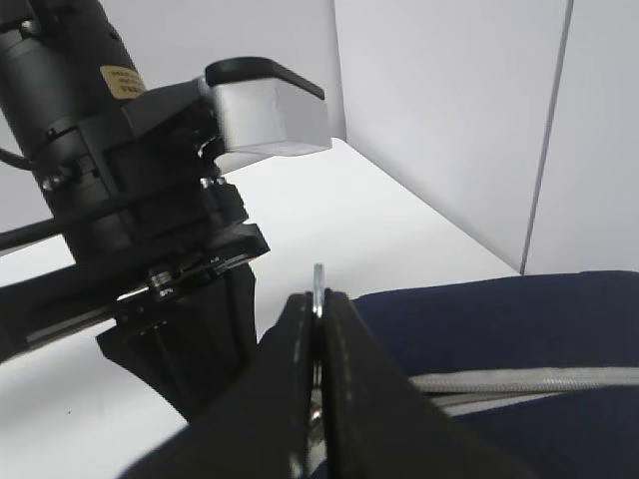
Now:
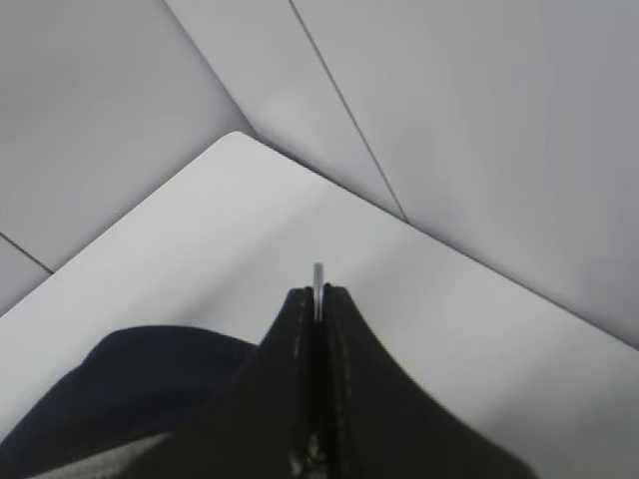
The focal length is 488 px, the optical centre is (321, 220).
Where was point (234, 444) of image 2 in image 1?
on the gripper
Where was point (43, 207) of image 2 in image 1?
hidden
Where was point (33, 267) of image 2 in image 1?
hidden
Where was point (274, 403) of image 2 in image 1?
on the gripper
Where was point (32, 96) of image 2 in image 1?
[202, 51]
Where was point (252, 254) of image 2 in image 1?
[372, 256]
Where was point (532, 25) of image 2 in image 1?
out of view
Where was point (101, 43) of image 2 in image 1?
[272, 29]
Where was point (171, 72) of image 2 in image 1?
[310, 73]
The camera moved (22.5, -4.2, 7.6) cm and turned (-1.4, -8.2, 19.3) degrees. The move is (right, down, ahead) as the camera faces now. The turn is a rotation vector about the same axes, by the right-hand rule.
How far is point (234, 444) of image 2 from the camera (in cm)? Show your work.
In image 1: it moves with the camera, so can't triangulate
Depth by eye ≈ 6.2 cm
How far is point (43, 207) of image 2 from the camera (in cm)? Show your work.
In image 1: hidden, so can't triangulate
Depth by eye ≈ 67.5 cm
